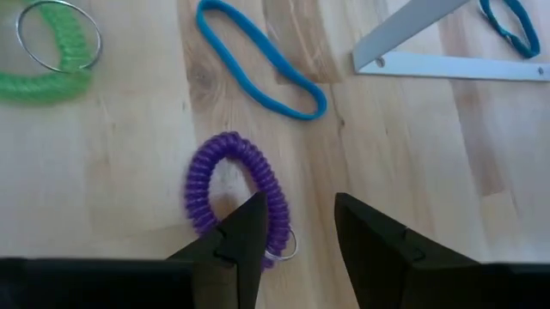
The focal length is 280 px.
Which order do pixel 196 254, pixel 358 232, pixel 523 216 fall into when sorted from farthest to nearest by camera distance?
pixel 523 216, pixel 358 232, pixel 196 254

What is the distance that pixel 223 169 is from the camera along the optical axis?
0.422ft

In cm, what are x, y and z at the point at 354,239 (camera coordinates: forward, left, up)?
(8.6, -2.4, -2.6)

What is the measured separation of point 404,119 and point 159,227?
0.149m

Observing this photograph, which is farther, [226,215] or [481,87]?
[481,87]

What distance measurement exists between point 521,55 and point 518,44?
10 millimetres

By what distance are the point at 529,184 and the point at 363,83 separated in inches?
6.29

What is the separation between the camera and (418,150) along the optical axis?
173 mm

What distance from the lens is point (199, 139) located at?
0.127 meters

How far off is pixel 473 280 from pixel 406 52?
171 mm

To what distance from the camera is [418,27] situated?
0.119 metres

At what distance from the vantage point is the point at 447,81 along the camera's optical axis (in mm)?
192

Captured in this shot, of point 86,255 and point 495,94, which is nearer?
point 86,255

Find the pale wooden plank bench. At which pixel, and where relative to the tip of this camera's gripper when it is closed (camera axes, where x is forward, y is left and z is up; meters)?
(102, 172), offset (0.002, 0.080, 0.012)

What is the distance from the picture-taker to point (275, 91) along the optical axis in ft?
0.471

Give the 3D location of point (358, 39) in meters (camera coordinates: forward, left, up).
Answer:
(0.169, -0.050, 0.070)

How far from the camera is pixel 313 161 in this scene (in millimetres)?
146

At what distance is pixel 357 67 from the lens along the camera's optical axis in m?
0.161
